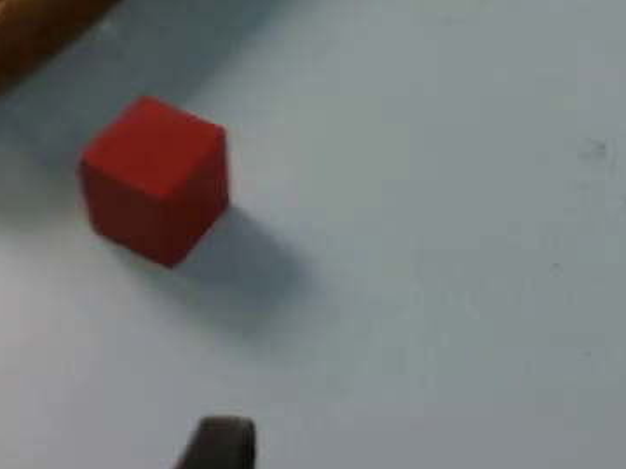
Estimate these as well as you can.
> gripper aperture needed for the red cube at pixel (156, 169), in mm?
72
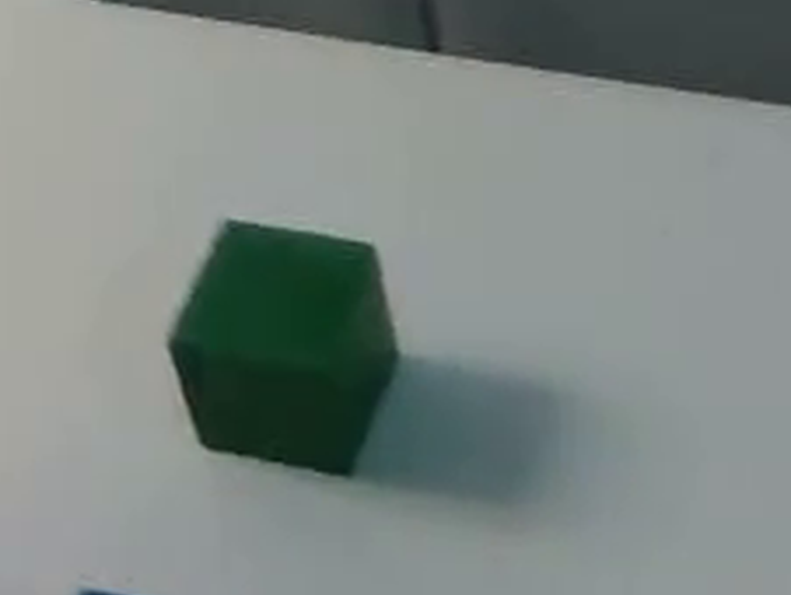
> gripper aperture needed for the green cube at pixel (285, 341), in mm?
67
